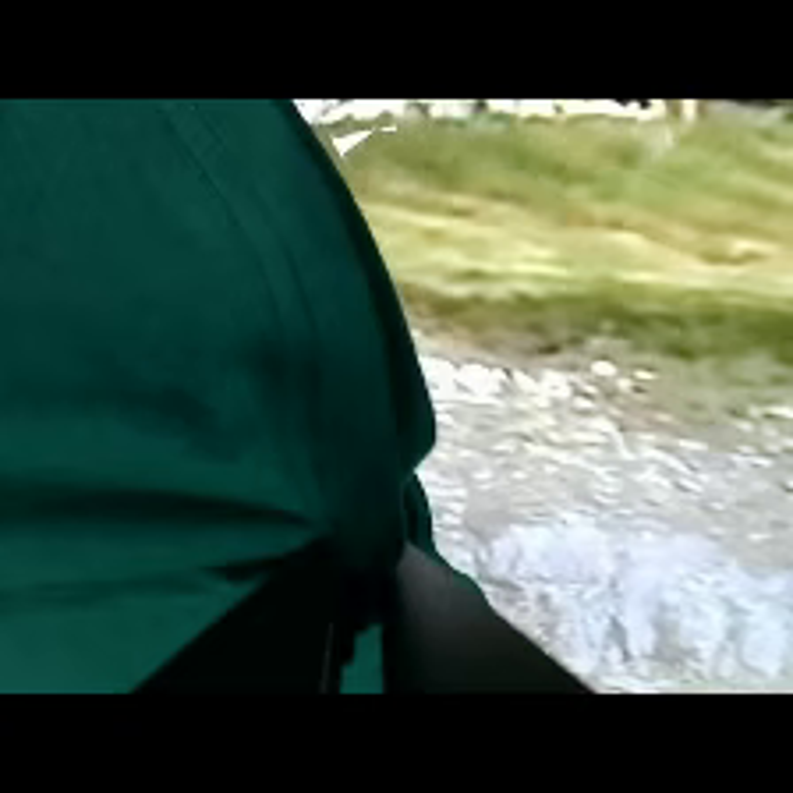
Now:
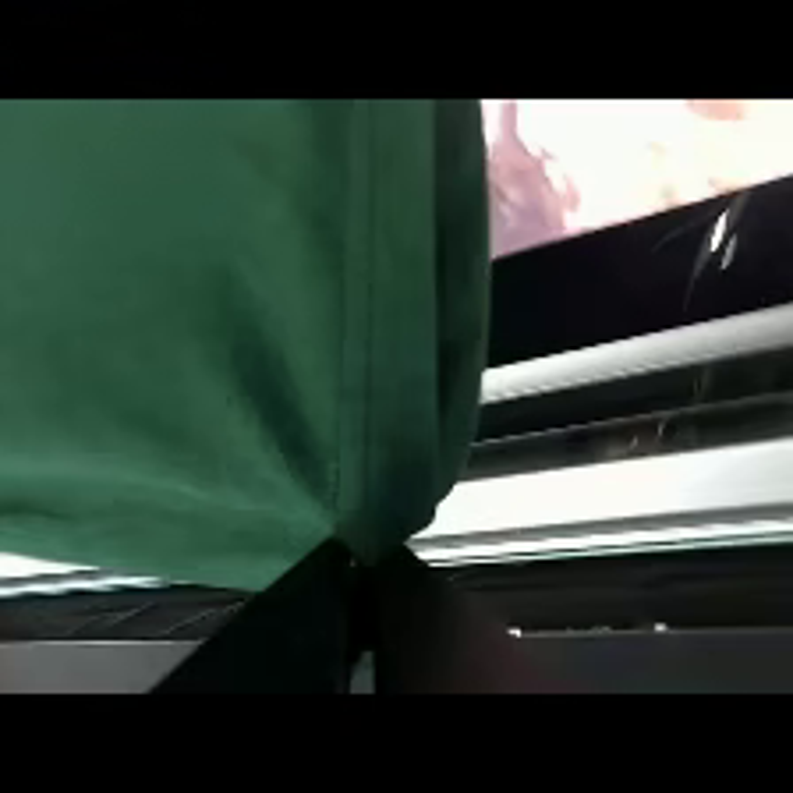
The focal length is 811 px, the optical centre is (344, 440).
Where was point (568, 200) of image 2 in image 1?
out of view
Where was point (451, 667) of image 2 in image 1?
on the gripper
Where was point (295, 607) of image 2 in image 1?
on the gripper
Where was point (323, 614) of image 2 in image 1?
on the gripper
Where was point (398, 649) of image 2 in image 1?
on the gripper
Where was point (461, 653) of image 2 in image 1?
on the gripper
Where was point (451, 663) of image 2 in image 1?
on the gripper
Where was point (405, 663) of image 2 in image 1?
on the gripper
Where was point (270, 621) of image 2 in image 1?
on the gripper
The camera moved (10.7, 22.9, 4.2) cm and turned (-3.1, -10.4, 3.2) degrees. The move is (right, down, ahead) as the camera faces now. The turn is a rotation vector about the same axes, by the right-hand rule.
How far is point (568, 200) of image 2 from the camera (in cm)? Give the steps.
Same point in image 1: out of view, so can't triangulate
Depth by eye ≈ 24.2 cm
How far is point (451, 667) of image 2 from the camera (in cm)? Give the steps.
Same point in image 1: it moves with the camera, so can't triangulate
Depth by eye ≈ 10.4 cm
